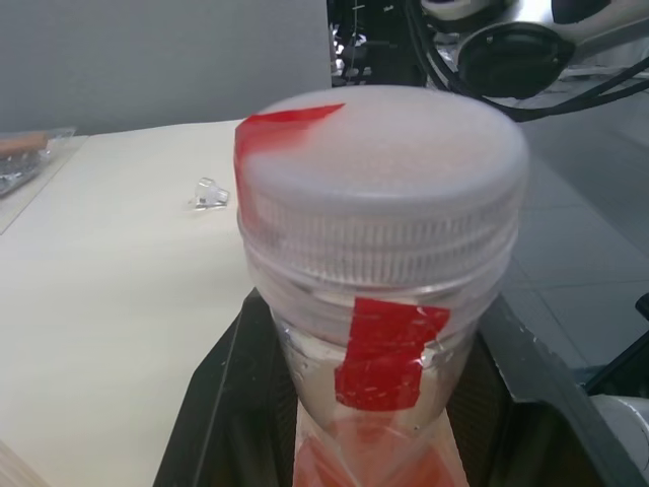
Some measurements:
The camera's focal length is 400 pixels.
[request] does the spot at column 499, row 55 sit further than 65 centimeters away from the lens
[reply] No.
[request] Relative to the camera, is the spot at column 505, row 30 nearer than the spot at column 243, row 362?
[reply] No.
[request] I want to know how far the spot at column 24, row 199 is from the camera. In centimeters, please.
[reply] 46.1 centimeters.
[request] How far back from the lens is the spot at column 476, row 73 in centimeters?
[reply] 27.2 centimeters.
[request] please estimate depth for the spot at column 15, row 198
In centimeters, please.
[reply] 46.5 centimeters.
